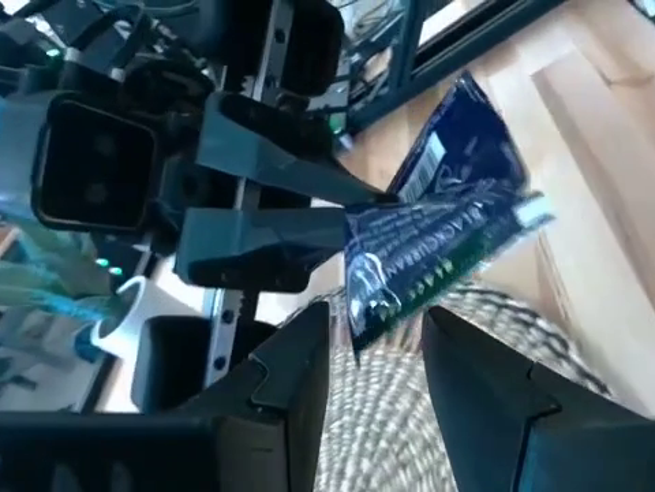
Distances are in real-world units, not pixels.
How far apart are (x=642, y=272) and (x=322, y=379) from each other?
0.236m

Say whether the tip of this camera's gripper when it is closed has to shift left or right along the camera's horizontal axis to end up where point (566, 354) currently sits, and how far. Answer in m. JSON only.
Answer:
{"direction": "right", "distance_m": 0.120}

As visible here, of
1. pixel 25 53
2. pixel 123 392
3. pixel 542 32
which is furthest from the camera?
pixel 123 392

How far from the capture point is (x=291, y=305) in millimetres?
452

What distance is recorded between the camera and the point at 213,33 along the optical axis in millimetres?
174

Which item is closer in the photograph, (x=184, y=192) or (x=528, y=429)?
(x=528, y=429)

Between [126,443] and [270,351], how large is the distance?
0.042 meters

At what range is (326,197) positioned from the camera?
0.144 meters

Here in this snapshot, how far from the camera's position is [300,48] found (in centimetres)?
20.4

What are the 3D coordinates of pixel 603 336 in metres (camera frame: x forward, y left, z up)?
(0.235, -0.152, -0.050)

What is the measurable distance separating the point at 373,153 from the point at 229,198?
0.367 m

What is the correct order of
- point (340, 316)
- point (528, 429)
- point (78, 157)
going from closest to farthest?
point (528, 429)
point (78, 157)
point (340, 316)

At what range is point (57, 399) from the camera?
9.997 ft

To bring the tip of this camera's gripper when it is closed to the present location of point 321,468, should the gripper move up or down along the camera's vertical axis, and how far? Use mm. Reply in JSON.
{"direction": "down", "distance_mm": 133}

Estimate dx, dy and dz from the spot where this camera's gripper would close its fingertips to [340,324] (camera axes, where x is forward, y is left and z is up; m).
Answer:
(0.274, 0.003, -0.048)

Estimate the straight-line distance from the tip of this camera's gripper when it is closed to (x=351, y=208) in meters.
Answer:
0.032

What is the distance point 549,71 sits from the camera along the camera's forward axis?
1.324 feet

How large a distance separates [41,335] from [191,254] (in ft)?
12.775

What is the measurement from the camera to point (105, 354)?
648 mm

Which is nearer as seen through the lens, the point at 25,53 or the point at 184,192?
the point at 184,192

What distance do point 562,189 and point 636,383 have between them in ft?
0.504

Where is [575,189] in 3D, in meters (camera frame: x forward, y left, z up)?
(0.309, -0.178, 0.041)

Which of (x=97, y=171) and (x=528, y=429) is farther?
(x=97, y=171)

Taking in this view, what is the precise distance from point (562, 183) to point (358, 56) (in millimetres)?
427

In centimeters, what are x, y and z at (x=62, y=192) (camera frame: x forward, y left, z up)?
(16.1, 9.5, 1.9)

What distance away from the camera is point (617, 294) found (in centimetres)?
24.4

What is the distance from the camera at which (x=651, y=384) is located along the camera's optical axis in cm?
20.8
